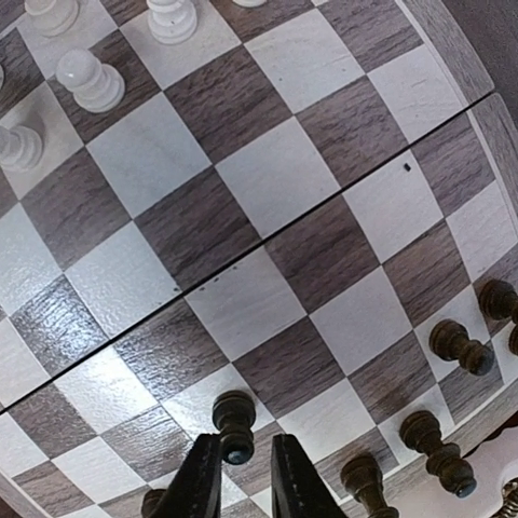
> Tell me whether the checkered board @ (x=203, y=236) is left or right of the end effector.
Left.
> In the direction the gripper is pointing, how far off is the checkered board (cm)?
4.5 cm.
> Seen from my wrist camera, is the checkered board above or below my line, and how far (cm)?
4.7 cm up.
